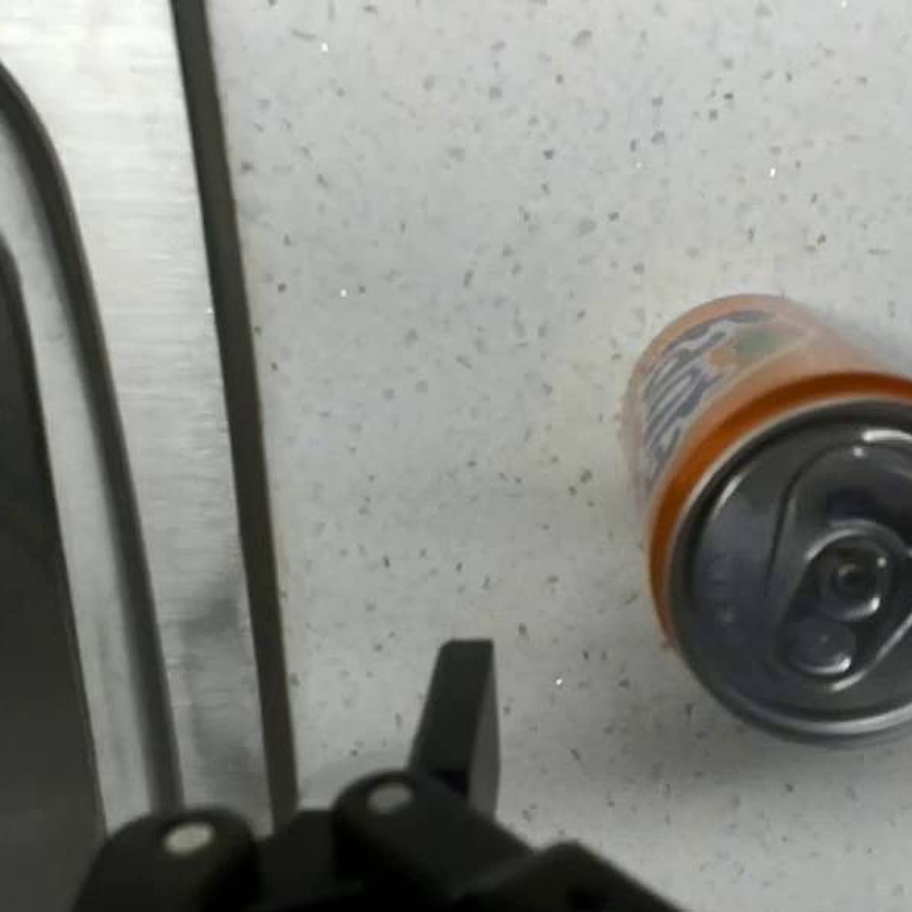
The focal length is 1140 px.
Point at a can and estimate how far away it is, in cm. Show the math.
Position in the image: (844, 534)
Opposite edges: (712, 692), (903, 377)
Size in pixels = √((903 - 712)² + (692 - 377)²) = 368 px
True size ≈ 5.3 cm
Depth = focal length × true size / size in pixels = 1140 × 5.3 / 368 = 16.4 cm
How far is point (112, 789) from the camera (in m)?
0.293
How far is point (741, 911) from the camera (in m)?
0.307
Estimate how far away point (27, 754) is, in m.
0.430
